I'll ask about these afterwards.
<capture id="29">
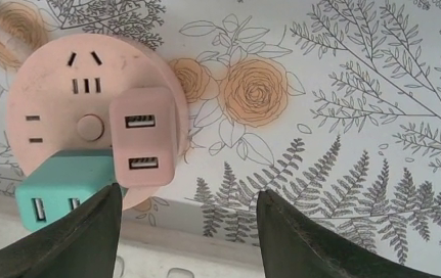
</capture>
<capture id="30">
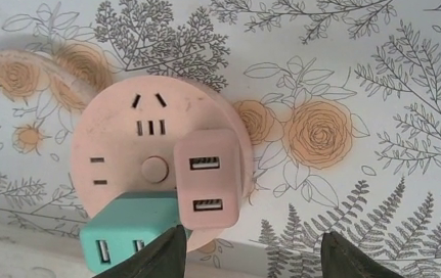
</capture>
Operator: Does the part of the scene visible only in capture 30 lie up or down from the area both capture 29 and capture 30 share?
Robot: up
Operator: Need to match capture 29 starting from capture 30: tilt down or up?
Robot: down
